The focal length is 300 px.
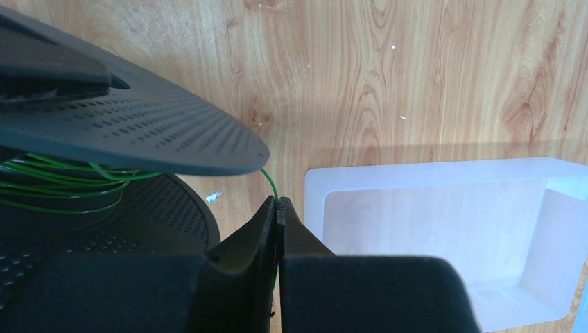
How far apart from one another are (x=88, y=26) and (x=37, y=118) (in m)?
0.20

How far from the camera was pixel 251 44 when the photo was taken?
237mm

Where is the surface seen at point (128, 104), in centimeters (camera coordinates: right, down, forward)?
(-5.2, -1.9, 9.6)

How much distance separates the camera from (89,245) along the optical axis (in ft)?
0.39

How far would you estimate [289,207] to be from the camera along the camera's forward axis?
0.414 ft

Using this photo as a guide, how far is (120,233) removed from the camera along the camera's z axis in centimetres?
13.0

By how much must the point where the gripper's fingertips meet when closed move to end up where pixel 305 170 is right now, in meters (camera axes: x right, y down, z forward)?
(0.019, -0.014, 0.128)

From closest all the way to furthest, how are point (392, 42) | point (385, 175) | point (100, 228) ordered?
point (100, 228) < point (392, 42) < point (385, 175)

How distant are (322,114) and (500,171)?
0.637ft

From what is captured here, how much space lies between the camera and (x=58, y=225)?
11.7 centimetres

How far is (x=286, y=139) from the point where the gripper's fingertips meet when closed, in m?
0.12

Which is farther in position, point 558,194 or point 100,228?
point 558,194

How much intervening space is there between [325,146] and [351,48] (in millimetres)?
87

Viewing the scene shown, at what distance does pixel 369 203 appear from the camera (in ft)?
0.98

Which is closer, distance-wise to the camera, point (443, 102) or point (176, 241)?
point (176, 241)

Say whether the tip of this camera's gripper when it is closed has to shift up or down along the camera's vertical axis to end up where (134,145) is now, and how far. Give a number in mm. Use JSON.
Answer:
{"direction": "up", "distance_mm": 24}

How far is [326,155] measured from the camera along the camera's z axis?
0.28 m

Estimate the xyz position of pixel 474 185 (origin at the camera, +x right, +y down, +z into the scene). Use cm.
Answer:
(19.8, 2.3, 32.0)

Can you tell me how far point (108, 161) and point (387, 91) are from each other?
25.2cm

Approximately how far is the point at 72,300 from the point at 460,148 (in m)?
0.34

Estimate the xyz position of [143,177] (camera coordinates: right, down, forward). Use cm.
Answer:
(-8.1, 0.7, 16.2)

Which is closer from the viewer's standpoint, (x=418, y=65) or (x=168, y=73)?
(x=168, y=73)

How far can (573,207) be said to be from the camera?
315mm

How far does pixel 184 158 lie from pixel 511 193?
1.240 ft

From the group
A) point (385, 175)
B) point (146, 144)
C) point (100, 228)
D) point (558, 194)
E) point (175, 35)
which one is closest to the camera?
point (146, 144)

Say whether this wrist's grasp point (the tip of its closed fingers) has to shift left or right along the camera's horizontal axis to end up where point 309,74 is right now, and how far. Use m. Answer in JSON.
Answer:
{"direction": "right", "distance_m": 0.021}

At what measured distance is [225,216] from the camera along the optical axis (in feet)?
0.90
